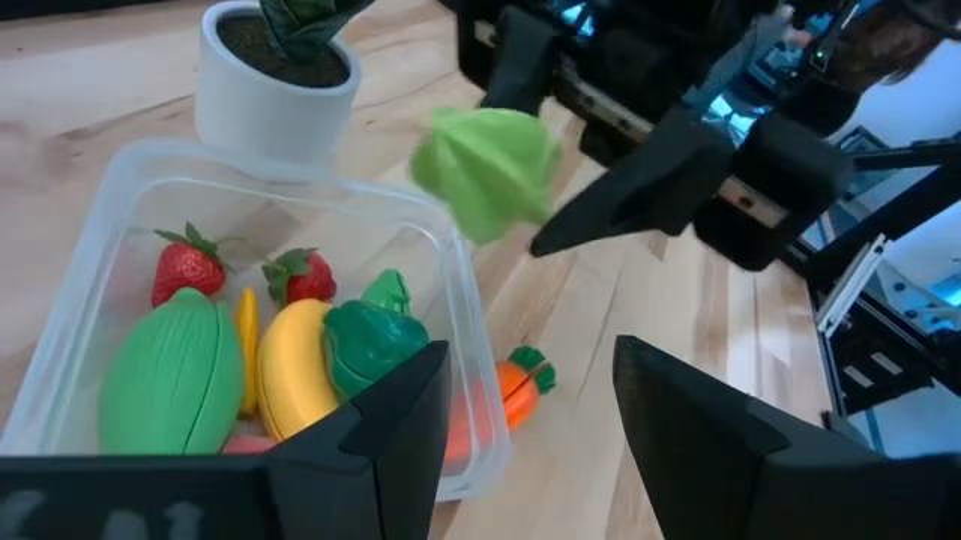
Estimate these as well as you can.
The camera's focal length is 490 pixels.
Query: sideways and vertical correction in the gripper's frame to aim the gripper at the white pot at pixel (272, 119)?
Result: Left 5.5 inches, up 1.7 inches.
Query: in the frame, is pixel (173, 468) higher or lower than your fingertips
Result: Lower.
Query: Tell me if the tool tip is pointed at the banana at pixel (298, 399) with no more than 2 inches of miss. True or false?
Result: False.
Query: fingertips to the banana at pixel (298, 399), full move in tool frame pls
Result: Left 3.7 inches, down 2.8 inches, forward 3.4 inches.
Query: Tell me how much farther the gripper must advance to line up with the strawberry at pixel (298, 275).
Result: 5.8 inches.
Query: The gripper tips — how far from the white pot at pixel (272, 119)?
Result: 10.1 inches.
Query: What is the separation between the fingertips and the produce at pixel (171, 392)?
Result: 5.8 inches.
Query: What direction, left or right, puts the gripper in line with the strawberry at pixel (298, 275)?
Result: Left.
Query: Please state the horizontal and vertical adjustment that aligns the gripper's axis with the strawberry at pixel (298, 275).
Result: Left 4.4 inches, down 1.3 inches.
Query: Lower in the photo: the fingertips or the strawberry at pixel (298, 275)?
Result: The fingertips.
